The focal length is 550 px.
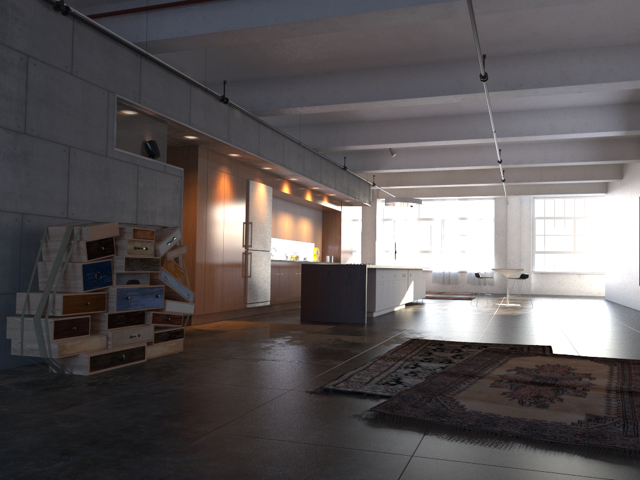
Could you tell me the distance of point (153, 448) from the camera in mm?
2709

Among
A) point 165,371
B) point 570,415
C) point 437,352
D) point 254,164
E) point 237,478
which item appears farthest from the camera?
point 254,164

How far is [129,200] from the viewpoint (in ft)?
20.1

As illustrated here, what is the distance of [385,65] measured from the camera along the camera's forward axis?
8.35 m

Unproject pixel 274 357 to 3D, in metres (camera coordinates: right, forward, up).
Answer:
(-0.69, 5.48, -1.05)

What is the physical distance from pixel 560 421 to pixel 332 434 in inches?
52.2

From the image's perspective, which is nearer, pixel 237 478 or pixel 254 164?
pixel 237 478

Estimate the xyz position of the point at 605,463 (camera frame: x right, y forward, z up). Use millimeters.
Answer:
(1231, 2594, -990)

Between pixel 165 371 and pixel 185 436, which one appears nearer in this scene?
pixel 185 436

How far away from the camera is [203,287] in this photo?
8482 mm

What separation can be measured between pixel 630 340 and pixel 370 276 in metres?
4.44

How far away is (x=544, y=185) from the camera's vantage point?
61.1ft

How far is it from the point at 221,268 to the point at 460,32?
5.02 metres

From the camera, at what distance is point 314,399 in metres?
3.78

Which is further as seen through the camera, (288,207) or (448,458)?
(288,207)

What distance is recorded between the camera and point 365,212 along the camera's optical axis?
20.4 m

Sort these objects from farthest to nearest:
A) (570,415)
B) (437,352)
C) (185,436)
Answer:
(437,352) → (570,415) → (185,436)

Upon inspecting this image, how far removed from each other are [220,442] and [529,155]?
1213cm

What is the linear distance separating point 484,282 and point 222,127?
15747 millimetres

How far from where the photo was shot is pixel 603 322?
9.92 metres

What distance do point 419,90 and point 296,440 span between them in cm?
656

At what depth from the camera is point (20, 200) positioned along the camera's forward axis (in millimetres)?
4798

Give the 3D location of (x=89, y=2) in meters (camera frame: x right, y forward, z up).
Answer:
(-2.98, 6.49, 2.93)
